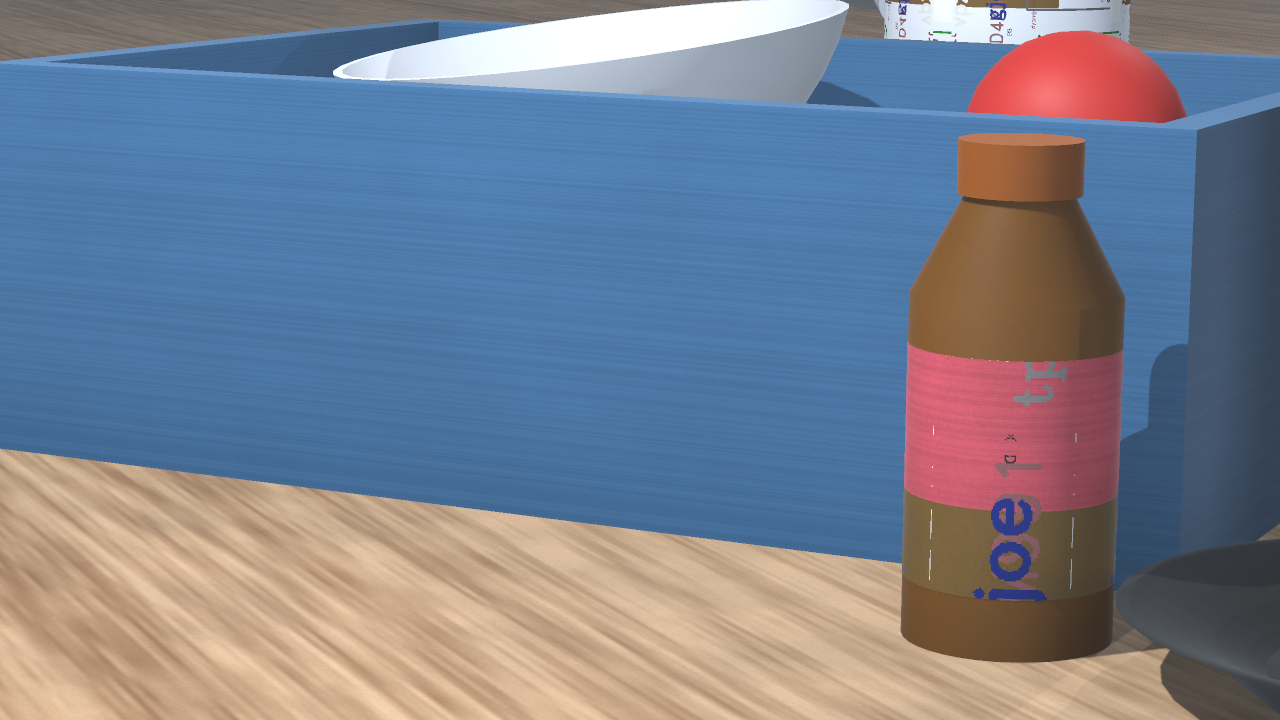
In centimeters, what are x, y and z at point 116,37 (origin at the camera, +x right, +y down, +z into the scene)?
(-47.3, -29.2, 272.3)

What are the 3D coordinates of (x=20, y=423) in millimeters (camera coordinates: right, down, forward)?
(-192, 20, 934)

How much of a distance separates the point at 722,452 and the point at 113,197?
211mm

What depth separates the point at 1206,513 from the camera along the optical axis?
2.580 ft

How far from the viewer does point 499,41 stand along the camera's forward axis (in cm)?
104.1

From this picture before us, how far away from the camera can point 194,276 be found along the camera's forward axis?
89.5 centimetres

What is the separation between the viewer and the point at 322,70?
106.2 centimetres

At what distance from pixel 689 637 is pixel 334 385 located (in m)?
0.190

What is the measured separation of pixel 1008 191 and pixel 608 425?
0.176 meters

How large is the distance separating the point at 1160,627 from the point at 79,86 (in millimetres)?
390

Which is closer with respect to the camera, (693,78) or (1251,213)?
(1251,213)

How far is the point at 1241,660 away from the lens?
68.6 centimetres

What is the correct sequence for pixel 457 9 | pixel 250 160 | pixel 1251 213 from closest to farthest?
pixel 1251 213 < pixel 250 160 < pixel 457 9

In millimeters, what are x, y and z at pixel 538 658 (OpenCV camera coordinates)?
(-24, 70, 708)

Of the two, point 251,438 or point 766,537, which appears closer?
point 766,537

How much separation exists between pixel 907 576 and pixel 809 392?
9.5 cm

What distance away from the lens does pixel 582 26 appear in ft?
3.437

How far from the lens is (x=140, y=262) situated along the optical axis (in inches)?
35.56

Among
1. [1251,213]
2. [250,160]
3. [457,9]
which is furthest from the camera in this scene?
[457,9]

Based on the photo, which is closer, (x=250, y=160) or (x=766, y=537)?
(x=766, y=537)

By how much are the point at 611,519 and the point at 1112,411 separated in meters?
0.181

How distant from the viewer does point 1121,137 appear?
757 millimetres

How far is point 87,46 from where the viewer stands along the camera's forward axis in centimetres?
261.1
